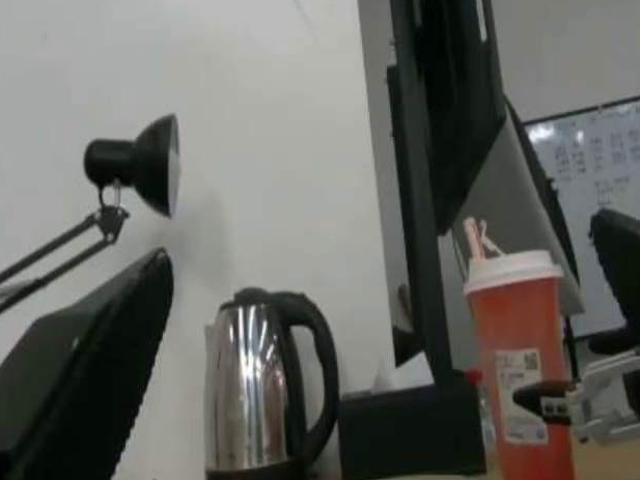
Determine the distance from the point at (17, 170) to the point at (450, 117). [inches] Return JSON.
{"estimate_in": 34.7}

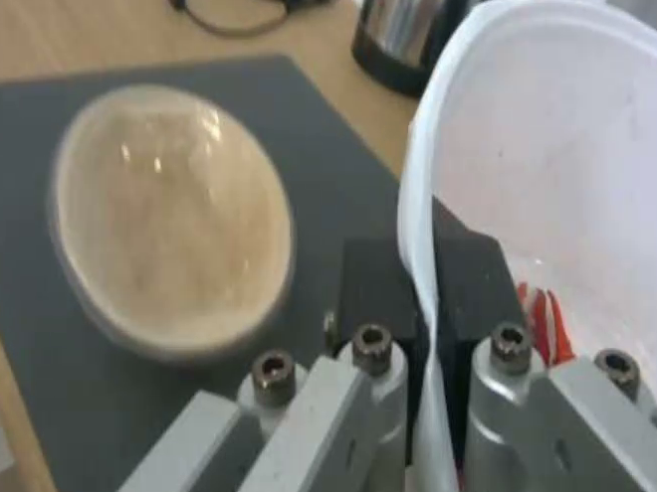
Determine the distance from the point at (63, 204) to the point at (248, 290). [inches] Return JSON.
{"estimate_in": 4.7}

